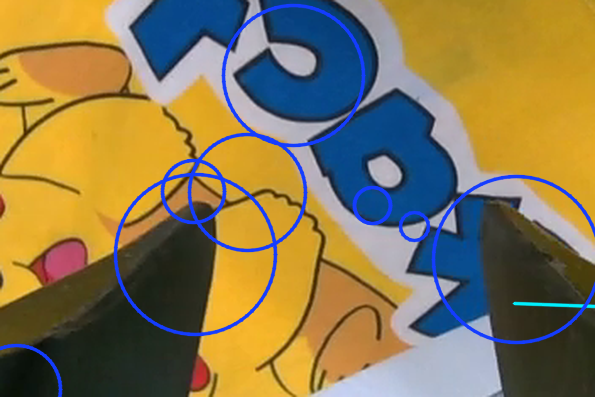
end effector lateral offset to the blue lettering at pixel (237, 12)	Left: 3.4cm.
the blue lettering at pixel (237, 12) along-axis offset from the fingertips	7.6cm.
